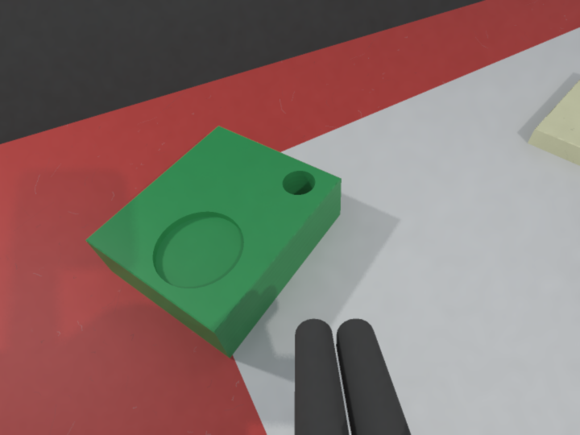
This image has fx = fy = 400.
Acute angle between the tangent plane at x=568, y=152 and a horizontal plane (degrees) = 90
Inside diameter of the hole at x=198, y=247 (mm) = 41
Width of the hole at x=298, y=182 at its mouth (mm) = 16
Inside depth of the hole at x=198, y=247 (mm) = 4
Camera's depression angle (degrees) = 52
